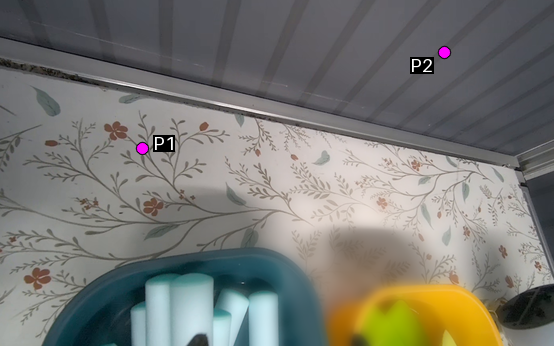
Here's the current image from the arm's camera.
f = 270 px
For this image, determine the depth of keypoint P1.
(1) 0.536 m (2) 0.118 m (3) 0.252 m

3

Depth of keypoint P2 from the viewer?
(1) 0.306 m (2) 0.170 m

1

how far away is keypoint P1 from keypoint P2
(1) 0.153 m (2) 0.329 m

2

